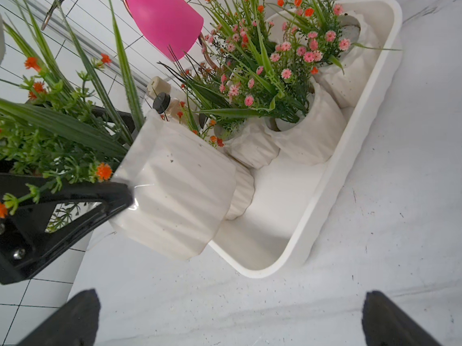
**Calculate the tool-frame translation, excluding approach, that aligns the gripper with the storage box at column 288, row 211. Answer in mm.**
It's 79mm right and 153mm down.

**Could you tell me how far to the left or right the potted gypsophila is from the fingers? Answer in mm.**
Around 39mm left.

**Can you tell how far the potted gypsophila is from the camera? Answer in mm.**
That's 188mm.

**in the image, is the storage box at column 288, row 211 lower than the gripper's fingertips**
No.

